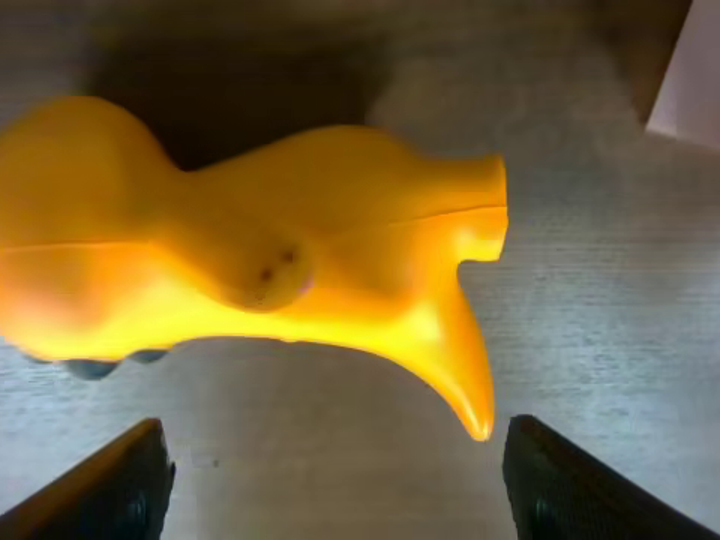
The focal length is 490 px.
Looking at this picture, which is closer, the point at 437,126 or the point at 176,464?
the point at 437,126

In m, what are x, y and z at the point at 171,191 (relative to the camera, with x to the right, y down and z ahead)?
(-0.046, -0.019, 0.116)

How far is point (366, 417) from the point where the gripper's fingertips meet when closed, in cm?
12.5

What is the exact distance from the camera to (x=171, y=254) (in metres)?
0.109

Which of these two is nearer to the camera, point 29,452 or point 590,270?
point 590,270

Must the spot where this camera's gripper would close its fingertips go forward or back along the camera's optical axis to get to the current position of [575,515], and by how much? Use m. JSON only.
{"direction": "back", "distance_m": 0.023}

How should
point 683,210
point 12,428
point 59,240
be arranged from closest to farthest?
1. point 59,240
2. point 683,210
3. point 12,428

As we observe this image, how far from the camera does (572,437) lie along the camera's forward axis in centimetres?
22.3

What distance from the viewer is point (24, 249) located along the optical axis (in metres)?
0.107

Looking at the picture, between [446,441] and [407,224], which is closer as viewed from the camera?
[407,224]

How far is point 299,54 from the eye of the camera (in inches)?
6.03

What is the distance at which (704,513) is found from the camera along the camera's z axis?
246 millimetres

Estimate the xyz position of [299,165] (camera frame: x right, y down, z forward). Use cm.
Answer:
(-1.5, -2.6, 12.0)

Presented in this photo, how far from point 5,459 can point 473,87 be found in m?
0.260

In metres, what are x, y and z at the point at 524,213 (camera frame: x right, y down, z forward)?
(0.059, -0.020, 0.179)

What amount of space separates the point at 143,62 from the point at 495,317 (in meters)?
0.156

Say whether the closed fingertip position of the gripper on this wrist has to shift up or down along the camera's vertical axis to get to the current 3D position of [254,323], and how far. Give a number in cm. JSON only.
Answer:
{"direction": "up", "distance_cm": 2.1}

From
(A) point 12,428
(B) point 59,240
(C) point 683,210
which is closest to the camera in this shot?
(B) point 59,240

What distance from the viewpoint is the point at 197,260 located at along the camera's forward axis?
0.109 meters

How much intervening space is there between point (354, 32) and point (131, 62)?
0.236 feet

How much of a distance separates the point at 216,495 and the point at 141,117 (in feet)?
0.585

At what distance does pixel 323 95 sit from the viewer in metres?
0.159

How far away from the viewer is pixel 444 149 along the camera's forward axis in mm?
168

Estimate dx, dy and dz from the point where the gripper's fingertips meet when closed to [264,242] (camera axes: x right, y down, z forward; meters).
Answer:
(-0.017, -0.040, 0.016)

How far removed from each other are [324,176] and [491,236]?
0.144 feet

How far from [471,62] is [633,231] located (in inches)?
3.48

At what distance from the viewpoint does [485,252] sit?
126 millimetres
